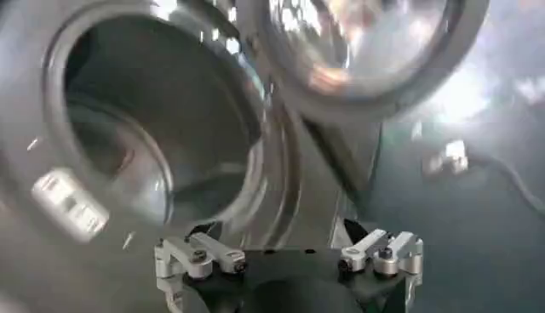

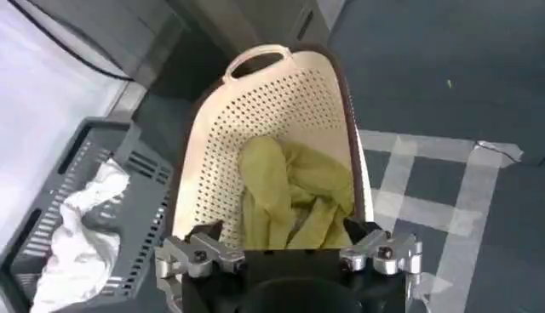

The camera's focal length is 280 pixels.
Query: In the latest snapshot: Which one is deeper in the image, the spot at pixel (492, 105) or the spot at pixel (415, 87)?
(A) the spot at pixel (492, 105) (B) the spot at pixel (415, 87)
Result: B
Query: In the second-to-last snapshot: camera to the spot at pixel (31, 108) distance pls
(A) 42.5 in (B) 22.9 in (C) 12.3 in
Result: C
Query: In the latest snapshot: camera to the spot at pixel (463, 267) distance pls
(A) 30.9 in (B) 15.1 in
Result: B
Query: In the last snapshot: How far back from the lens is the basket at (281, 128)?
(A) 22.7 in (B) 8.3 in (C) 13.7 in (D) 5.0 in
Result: A
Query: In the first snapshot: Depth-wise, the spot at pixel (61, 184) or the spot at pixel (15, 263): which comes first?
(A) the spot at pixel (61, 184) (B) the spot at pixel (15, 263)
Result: B
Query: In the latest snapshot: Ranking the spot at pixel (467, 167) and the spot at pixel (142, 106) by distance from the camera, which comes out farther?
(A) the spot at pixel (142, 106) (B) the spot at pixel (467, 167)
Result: A
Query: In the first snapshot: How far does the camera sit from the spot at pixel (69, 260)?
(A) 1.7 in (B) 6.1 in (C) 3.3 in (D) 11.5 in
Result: D
